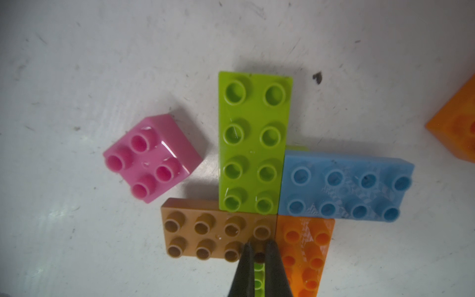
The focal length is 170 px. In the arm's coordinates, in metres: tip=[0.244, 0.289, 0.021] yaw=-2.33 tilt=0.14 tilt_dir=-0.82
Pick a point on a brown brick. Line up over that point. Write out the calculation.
Brown brick: pixel (215, 231)
Spot straight below the gripper: (249, 228)
Gap right in the picture: about -0.019 m
Gap up in the picture: about 0.011 m
Picture right, in the arm's axes = (cos(yaw), sin(yaw)) = (cos(-2.33), sin(-2.33)) = (-0.688, -0.725)
Picture up, in the arm's axes = (-sin(yaw), cos(yaw)) = (0.725, -0.688)
Move = gap right * picture right + gap up * picture up = -0.019 * (-0.688, -0.725) + 0.011 * (0.725, -0.688) = (0.021, 0.006) m
Target = tip + move = (0.244, 0.289) + (0.021, 0.006) = (0.265, 0.295) m
Length of the move = sqrt(0.021^2 + 0.006^2) = 0.022 m
Lined up before moving (within 0.02 m)? 0.022 >= 0.02, so no
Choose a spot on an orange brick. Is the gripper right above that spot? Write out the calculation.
Orange brick: pixel (305, 247)
Spot straight below the gripper: (249, 228)
Gap right in the picture: about 0.030 m
Gap up in the picture: about 0.003 m
Picture right, in the arm's axes = (cos(yaw), sin(yaw)) = (cos(-2.33), sin(-2.33)) = (-0.688, -0.725)
Picture up, in the arm's axes = (-sin(yaw), cos(yaw)) = (0.725, -0.688)
Move = gap right * picture right + gap up * picture up = 0.030 * (-0.688, -0.725) + 0.003 * (0.725, -0.688) = (-0.018, -0.024) m
Target = tip + move = (0.244, 0.289) + (-0.018, -0.024) = (0.226, 0.265) m
Length of the move = sqrt((-0.018)^2 + (-0.024)^2) = 0.030 m
Lined up (within 0.02 m)? 0.030 >= 0.02, so no
